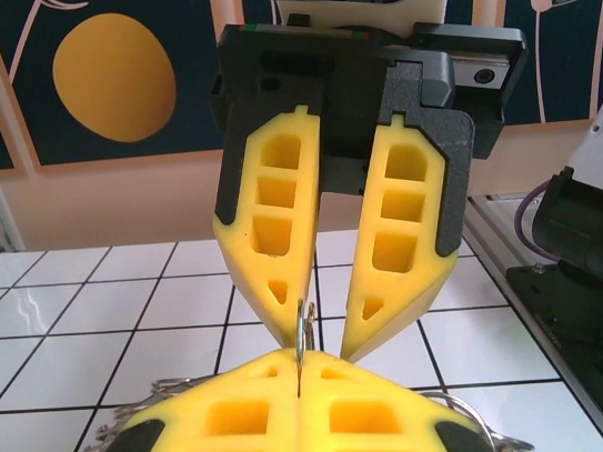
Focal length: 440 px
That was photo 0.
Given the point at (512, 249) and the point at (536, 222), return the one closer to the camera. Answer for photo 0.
the point at (536, 222)

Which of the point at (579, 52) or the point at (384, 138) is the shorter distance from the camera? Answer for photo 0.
the point at (384, 138)

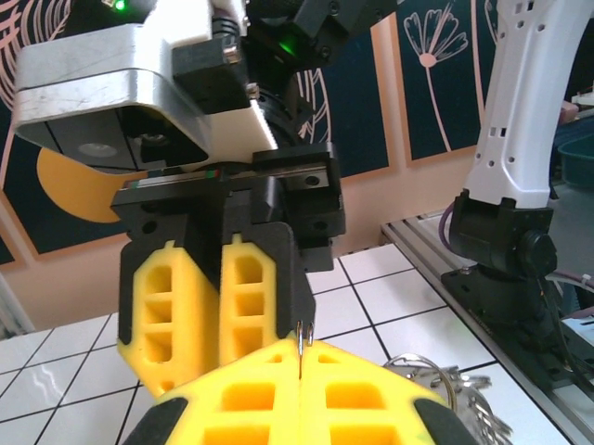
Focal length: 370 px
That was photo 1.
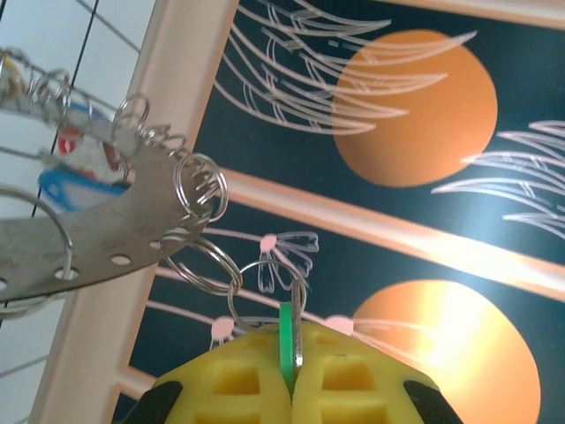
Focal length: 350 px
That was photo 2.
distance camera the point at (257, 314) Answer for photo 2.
528 mm

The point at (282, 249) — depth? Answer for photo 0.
125 mm

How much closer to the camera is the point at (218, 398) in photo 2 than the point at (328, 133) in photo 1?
580 mm

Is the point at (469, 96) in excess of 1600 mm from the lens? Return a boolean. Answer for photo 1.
false

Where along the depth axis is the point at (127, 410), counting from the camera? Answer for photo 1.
415 mm

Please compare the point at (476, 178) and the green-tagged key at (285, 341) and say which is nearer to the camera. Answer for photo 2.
the green-tagged key at (285, 341)

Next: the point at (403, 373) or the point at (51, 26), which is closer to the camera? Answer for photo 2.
the point at (403, 373)

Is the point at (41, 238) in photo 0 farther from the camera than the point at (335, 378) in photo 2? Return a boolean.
true

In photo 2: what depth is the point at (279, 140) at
537 mm

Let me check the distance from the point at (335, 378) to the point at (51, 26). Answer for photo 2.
497 mm

